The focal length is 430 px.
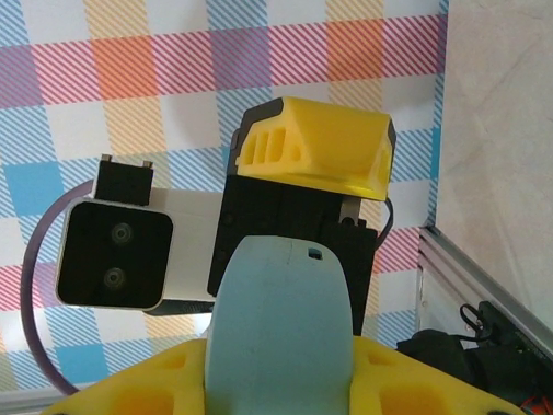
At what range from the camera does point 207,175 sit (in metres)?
0.704

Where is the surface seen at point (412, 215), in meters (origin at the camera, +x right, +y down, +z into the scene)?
(0.239, 0.013, 0.761)

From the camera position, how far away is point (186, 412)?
0.229ft

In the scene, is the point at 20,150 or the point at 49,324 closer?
the point at 20,150

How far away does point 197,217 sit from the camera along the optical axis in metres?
0.191

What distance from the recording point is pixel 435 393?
71 mm

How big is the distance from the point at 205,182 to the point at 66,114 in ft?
0.779

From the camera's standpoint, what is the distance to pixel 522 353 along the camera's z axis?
0.478m

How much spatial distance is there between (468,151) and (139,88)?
48.4 centimetres

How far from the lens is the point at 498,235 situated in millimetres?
531

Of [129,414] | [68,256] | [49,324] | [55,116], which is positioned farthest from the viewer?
[49,324]

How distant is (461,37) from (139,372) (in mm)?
619

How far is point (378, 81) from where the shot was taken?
2.224 ft

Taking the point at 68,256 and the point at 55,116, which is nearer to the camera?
the point at 68,256

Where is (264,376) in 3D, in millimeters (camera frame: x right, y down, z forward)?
(-2, 30, 77)

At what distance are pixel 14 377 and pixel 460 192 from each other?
86.1cm

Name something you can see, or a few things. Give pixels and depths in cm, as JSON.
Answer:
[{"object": "case", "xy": [276, 355], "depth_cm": 7.9}]

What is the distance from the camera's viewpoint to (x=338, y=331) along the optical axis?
0.084 meters
